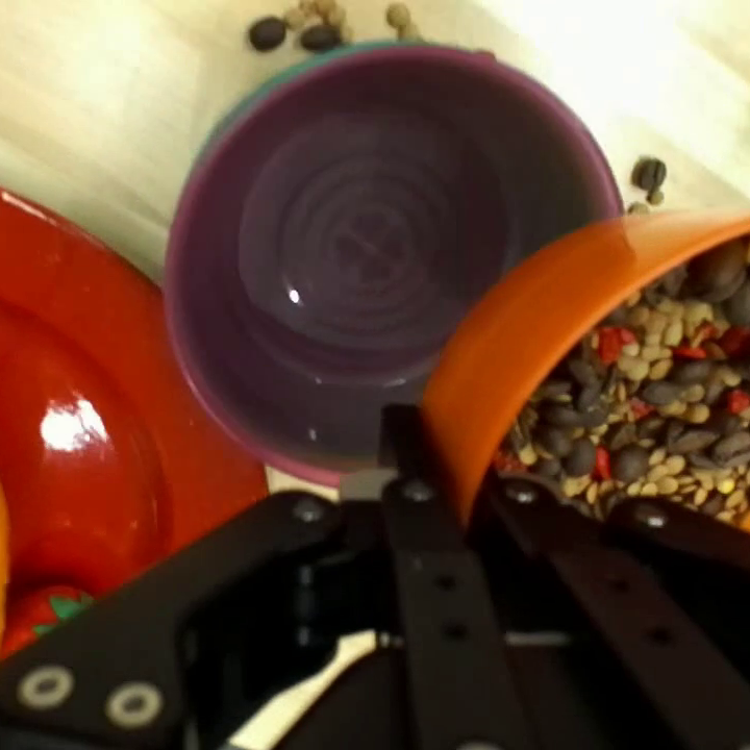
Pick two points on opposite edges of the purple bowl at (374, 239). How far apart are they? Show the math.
Actual size ≈ 11.4 cm
Opposite edges: (197, 393), (516, 70)
Size in the image = √((516 − 197)² + (393 − 70)²) = 454 px
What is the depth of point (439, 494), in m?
0.127
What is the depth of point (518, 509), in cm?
12.2
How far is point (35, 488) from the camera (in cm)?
28.5
